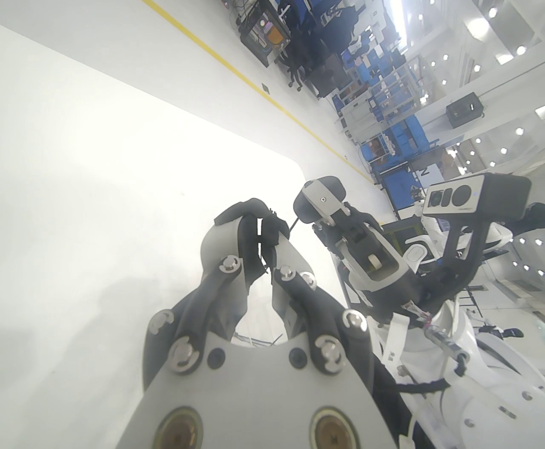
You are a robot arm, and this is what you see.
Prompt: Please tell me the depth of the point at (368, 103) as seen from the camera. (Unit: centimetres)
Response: 462.4 centimetres, roughly.

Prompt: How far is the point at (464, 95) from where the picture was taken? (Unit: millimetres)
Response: Depth: 4867 millimetres.

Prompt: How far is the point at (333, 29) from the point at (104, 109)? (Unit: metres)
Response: Somewhere around 3.900 metres.

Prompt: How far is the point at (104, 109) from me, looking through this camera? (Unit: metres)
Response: 0.267 metres, roughly.

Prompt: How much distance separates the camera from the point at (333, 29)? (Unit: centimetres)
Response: It's about 279.2 centimetres away.

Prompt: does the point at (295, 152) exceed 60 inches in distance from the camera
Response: Yes

